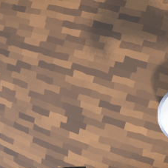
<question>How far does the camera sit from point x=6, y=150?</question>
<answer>The depth is 50.5 centimeters.</answer>
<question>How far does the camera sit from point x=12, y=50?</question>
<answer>The depth is 50.3 centimeters.</answer>
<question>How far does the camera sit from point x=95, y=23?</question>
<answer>The depth is 43.4 centimeters.</answer>
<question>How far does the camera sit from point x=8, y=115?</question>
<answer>The depth is 50.2 centimeters.</answer>
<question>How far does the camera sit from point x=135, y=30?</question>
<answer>The depth is 40.7 centimeters.</answer>
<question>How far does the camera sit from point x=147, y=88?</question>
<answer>The depth is 39.5 centimeters.</answer>
